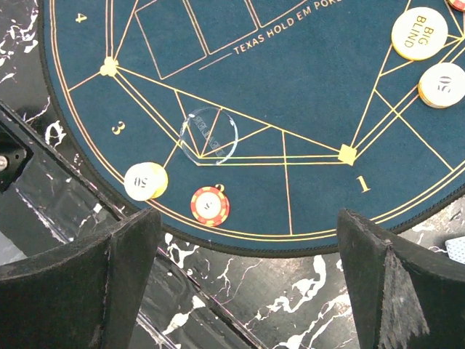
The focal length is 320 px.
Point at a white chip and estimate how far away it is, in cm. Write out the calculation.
Position in the image: (419, 33)
Endpoints: (391, 33), (447, 33)
Size in pixels = 447 - 391 = 56 px
Physical size ≈ 5.1 cm
Depth = focal length * physical size / size in pixels = 320 * 5.1 / 56 = 29.1 cm
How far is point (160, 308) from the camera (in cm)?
36.2
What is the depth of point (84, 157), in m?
0.375
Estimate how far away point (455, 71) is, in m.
0.288
